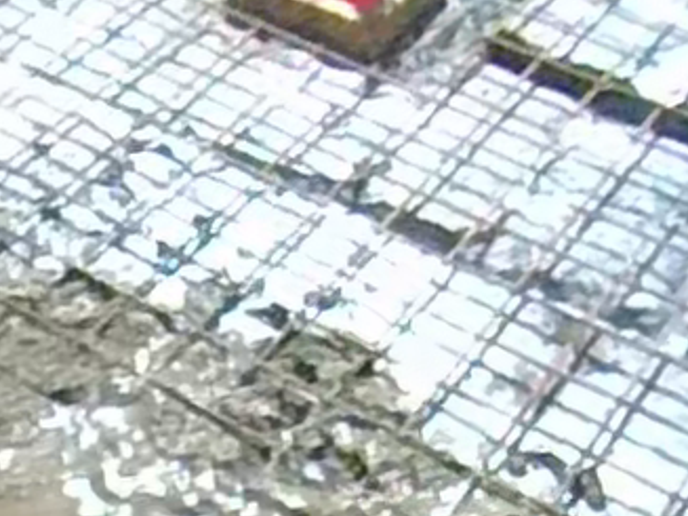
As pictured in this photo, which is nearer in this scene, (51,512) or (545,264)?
(51,512)

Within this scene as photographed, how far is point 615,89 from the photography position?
3.989ft

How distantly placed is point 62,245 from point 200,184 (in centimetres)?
12.8

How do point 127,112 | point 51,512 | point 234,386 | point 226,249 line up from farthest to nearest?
point 127,112
point 226,249
point 234,386
point 51,512

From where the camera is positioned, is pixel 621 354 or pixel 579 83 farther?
pixel 579 83

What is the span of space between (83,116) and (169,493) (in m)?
0.410

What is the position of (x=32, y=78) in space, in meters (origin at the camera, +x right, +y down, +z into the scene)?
(-0.262, -0.150, 1.166)

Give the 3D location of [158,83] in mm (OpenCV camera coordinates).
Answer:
(-157, -148, 1180)

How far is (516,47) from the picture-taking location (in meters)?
1.257

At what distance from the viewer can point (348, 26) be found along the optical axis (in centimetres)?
124.6

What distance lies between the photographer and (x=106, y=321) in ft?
3.126

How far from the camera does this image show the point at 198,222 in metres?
1.048

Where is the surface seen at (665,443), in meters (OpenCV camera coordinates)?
(0.211, 0.122, 0.912)

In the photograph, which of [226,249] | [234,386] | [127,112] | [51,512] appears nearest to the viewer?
[51,512]

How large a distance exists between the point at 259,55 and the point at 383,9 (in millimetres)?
124

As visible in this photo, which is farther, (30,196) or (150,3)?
(150,3)

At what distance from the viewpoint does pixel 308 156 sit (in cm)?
111.9

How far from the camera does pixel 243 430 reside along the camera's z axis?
885 mm

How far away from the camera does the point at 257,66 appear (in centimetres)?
120.7

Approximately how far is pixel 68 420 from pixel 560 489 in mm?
318

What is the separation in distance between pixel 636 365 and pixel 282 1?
0.494 meters

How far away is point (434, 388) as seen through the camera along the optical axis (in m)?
0.939

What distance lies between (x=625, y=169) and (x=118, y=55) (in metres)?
0.439
